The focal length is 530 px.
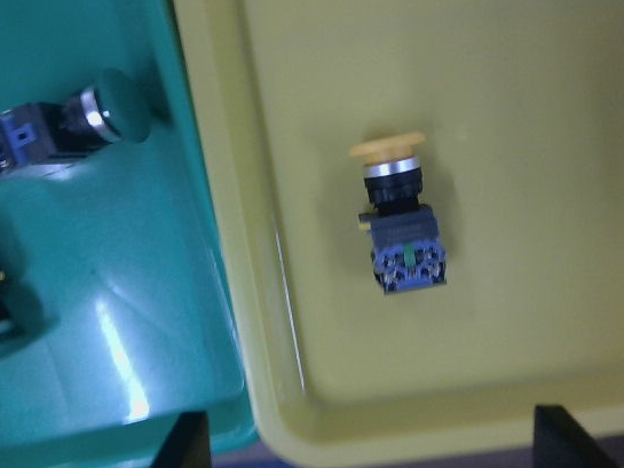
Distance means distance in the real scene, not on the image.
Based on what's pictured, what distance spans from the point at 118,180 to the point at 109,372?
0.110 m

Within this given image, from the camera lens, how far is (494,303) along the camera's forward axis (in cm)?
29.0

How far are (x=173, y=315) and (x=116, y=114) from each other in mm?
115

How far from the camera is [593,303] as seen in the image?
0.939 ft

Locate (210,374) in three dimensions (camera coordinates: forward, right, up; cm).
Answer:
(30.6, -5.8, -8.0)

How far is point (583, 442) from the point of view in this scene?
121 millimetres

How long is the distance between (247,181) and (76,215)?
0.340 ft

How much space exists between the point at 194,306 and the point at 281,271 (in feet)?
0.178

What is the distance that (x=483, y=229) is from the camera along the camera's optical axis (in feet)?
0.937

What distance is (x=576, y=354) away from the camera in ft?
0.953

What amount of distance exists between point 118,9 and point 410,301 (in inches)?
8.75

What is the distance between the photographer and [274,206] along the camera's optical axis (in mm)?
291

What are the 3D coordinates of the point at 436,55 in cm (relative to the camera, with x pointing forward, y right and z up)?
(27.6, 6.5, 9.4)

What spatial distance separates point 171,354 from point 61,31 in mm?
186

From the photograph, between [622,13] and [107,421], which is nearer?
[622,13]

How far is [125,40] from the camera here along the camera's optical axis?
28.7 centimetres

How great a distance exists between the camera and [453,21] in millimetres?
273

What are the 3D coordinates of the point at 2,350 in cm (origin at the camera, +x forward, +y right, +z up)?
(28.5, -16.3, -6.1)

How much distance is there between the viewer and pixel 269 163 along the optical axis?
0.947 feet

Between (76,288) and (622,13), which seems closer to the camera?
(622,13)
